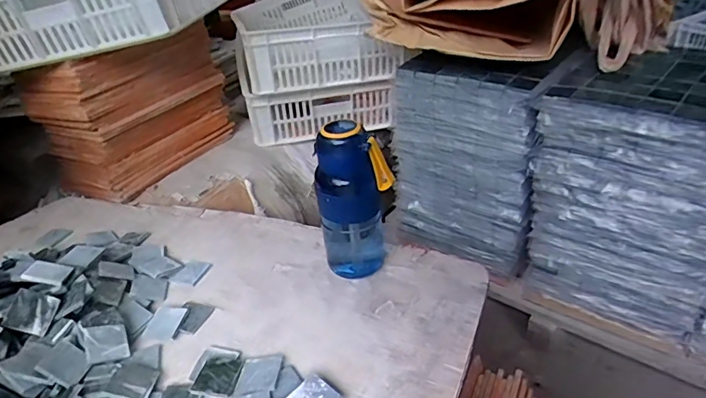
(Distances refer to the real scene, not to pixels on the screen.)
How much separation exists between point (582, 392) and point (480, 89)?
0.674 metres

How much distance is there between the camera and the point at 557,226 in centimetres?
99.8

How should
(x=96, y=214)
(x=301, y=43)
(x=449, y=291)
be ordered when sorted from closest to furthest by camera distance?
(x=449, y=291) → (x=96, y=214) → (x=301, y=43)

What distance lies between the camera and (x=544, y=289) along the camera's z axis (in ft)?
3.624

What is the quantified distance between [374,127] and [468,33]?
14.48 inches

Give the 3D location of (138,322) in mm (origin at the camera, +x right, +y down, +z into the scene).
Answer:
(-293, 169, 649)

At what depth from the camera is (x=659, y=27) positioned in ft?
3.642

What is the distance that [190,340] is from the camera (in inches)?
24.28

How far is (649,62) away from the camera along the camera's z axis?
2.993 ft

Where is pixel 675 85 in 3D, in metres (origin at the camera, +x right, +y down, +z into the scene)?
(0.558, -0.196, 0.820)

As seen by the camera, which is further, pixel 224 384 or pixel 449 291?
pixel 449 291

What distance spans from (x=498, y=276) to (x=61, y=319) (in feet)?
3.065

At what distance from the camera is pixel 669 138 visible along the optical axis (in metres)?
0.755

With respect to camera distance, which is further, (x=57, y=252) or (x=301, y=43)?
(x=301, y=43)

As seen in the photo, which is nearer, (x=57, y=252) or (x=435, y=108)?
(x=57, y=252)

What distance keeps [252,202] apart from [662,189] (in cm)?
75.8

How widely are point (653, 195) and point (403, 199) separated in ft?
1.891

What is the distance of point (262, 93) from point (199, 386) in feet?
2.177

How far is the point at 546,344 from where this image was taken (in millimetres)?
1083

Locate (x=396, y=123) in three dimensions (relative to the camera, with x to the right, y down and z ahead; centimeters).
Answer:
(10.6, -18.2, 115.1)

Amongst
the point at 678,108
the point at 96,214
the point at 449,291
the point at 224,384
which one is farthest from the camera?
the point at 96,214

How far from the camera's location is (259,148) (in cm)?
112.5

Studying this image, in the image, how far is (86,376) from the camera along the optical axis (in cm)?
55.9
